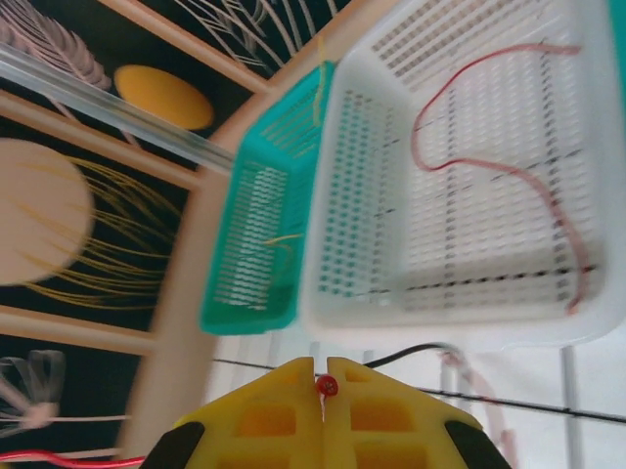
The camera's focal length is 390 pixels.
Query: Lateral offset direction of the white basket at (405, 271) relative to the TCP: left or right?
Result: Hmm, right.
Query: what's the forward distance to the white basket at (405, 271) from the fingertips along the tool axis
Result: About 11.2in, forward only.
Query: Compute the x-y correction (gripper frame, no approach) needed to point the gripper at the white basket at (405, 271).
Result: You'd move 3.8in to the right and 5.6in down.
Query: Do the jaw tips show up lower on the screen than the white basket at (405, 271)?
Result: Yes.
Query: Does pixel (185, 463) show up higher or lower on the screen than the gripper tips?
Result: Pixel (185, 463) is lower in the image.
